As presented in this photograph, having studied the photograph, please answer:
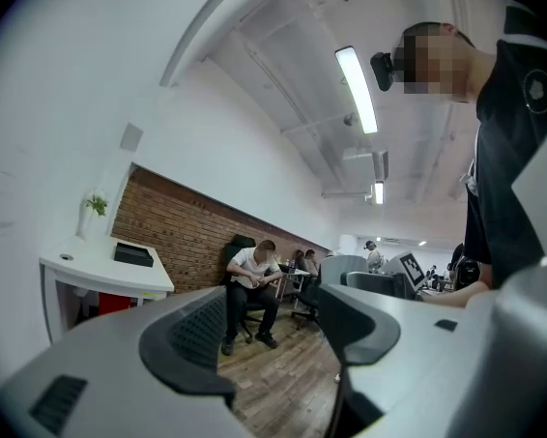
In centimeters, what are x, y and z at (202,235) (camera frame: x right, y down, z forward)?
(-83.3, 19.3, 160.7)

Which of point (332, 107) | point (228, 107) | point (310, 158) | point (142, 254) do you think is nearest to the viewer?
point (142, 254)

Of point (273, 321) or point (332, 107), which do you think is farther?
point (332, 107)

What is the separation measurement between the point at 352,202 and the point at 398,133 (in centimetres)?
310.5

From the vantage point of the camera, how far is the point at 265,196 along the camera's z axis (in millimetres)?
2175

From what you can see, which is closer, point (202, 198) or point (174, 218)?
point (174, 218)

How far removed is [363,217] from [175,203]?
16.604 feet

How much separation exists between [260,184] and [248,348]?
2.010m

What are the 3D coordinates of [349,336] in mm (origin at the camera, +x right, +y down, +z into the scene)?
(49, 76, 72)

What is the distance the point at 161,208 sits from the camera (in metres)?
1.252

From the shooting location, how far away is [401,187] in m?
3.149

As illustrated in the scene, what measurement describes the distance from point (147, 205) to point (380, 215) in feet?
18.006

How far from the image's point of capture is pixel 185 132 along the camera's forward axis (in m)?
1.221

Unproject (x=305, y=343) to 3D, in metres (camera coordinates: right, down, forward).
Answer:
(0.387, 1.494, 1.411)

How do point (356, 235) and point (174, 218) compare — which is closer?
point (174, 218)

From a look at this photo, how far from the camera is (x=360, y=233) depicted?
172.57 inches

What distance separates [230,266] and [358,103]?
2288 mm

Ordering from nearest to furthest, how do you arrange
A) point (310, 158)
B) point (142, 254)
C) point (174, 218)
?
1. point (142, 254)
2. point (174, 218)
3. point (310, 158)

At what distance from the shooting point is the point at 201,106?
128.9 centimetres

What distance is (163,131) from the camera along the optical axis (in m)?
1.060

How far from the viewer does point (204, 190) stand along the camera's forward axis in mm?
1465

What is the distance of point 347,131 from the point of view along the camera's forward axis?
7.068 ft

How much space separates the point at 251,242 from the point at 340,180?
2904mm
